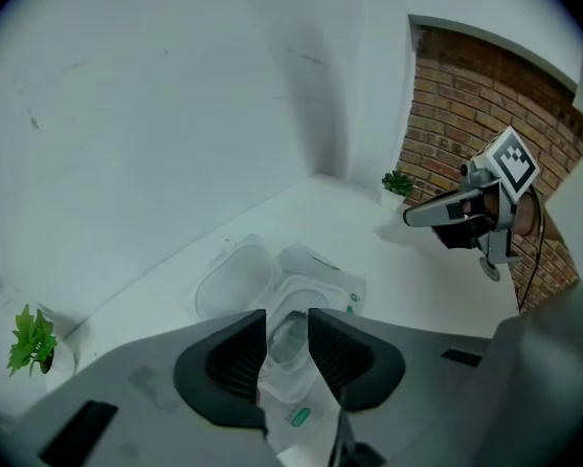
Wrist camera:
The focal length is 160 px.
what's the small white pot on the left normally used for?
it's normally used for holding a plant.
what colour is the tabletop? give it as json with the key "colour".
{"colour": "white"}
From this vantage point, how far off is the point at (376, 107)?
I'd say 46.7 centimetres.
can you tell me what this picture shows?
a gripper's black jaws reach towards some clear plastic containers and packaging on a white table, with two small potted plants, a brick wall and another hand-held gripper in the background.
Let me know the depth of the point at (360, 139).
The camera is 57.6 centimetres from the point at (360, 139).
